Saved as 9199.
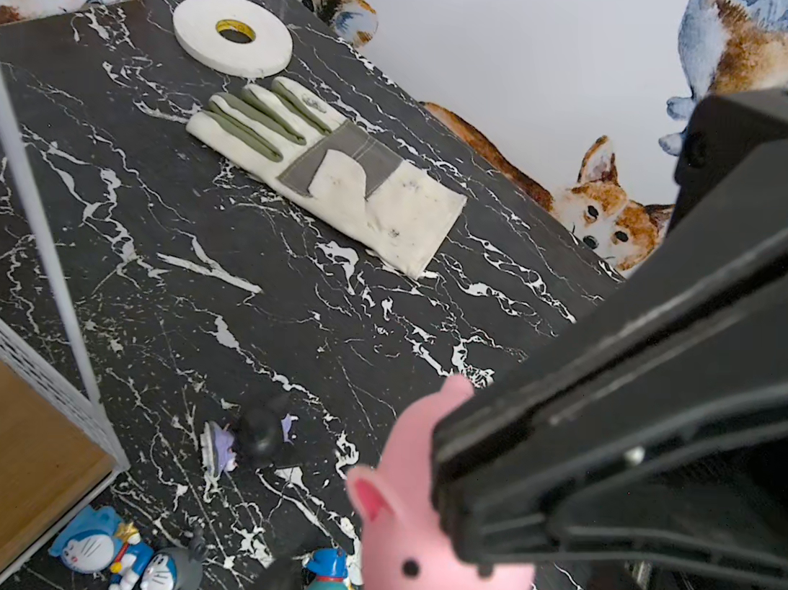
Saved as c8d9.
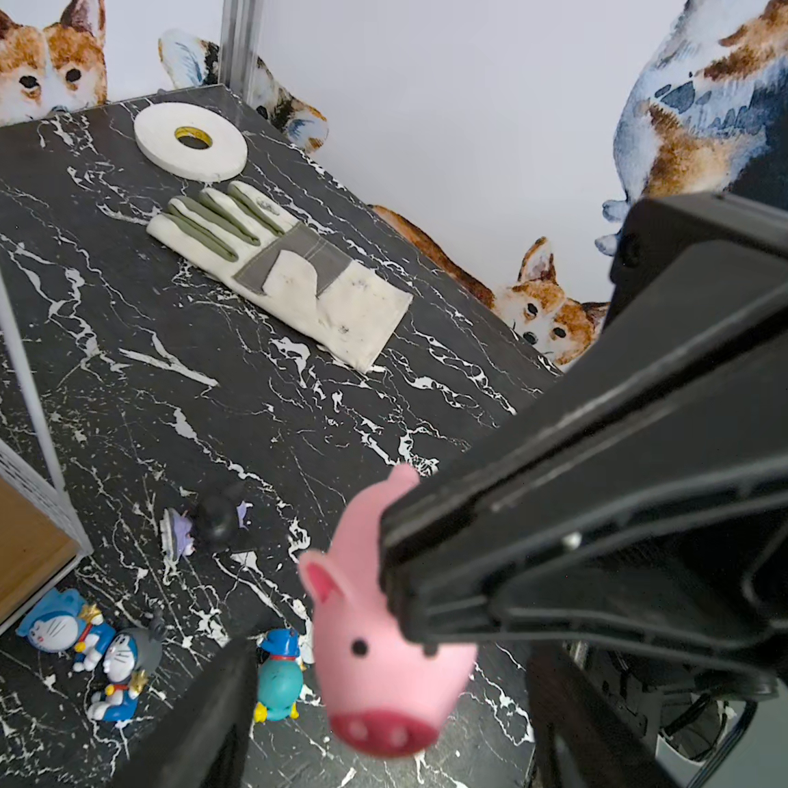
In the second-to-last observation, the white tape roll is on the left.
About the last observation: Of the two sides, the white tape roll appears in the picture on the left.
